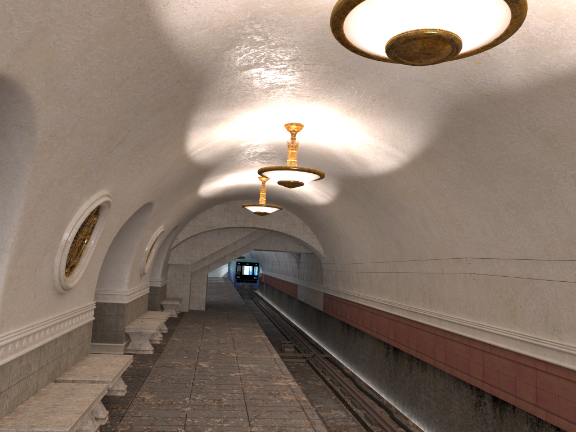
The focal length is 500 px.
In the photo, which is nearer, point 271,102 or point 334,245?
point 271,102

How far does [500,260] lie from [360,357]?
7540 millimetres

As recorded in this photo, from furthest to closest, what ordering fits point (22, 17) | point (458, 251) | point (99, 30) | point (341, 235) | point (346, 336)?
point (346, 336) > point (341, 235) > point (458, 251) > point (99, 30) > point (22, 17)

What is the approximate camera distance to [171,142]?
6360 mm

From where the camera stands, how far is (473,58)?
14.3 feet

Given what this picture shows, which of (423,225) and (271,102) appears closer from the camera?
(271,102)

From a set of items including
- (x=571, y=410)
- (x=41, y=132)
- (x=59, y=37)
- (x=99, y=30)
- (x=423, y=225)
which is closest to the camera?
(x=59, y=37)

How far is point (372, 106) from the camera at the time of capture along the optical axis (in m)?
6.15

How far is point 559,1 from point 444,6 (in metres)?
1.54

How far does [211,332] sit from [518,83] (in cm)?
1067

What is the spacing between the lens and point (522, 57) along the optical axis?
160 inches

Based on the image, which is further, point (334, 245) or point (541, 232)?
point (334, 245)

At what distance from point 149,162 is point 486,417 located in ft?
19.4

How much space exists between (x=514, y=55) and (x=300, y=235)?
13221mm

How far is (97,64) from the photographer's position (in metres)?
3.36

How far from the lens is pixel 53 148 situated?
148 inches

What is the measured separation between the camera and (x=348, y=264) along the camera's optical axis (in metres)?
14.3

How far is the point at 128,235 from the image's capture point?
968cm

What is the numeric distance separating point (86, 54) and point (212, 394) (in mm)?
5416

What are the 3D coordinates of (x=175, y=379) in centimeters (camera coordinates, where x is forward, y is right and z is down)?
(790, -178, 260)

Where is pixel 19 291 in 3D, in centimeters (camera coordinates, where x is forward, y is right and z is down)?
(433, -233, 66)

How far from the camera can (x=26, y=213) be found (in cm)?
395

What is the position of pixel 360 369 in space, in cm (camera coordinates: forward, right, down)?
(1325, 193, 407)
